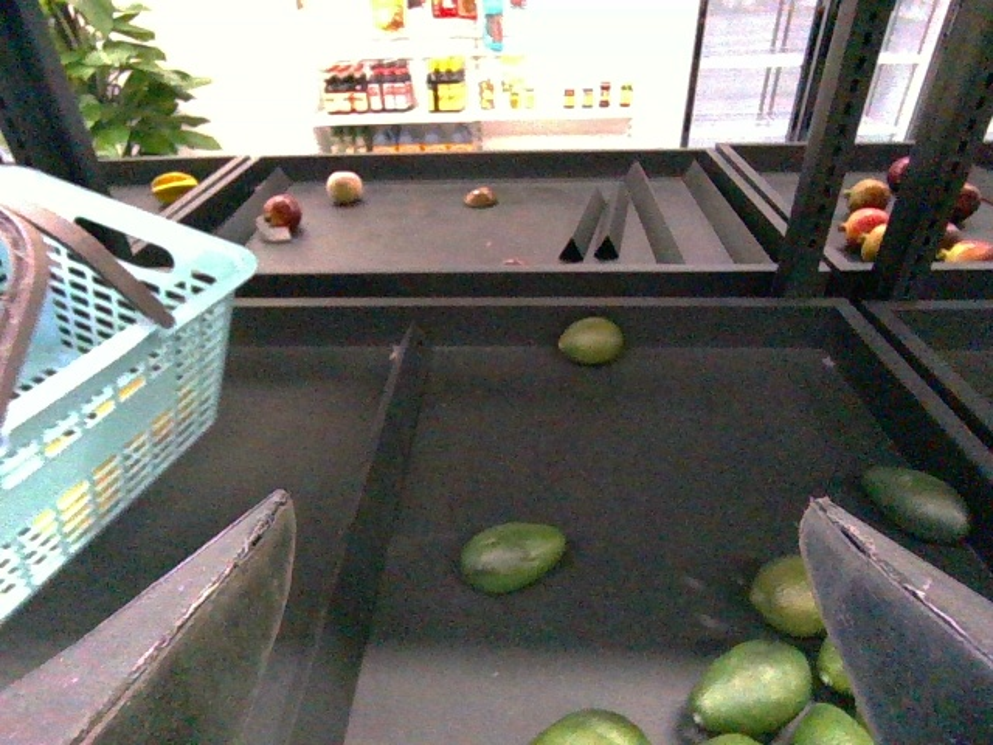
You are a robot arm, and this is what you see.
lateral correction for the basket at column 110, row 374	left
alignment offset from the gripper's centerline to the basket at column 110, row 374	left 27.1 cm and down 13.5 cm
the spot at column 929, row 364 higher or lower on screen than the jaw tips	higher
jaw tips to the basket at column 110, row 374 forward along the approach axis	28.4 cm
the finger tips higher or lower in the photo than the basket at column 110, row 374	lower
